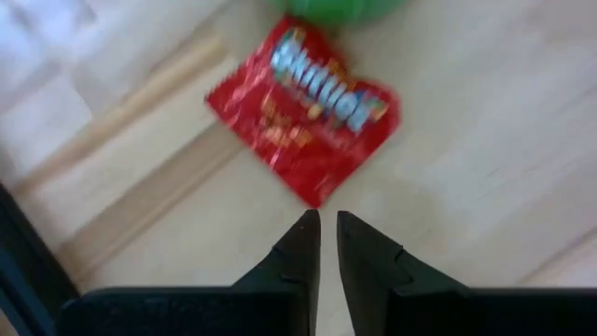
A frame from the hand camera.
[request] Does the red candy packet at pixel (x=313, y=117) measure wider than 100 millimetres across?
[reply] no
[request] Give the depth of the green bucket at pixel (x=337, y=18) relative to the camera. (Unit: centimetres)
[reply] 14.1
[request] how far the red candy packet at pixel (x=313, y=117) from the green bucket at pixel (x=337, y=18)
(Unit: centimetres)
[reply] 4.7
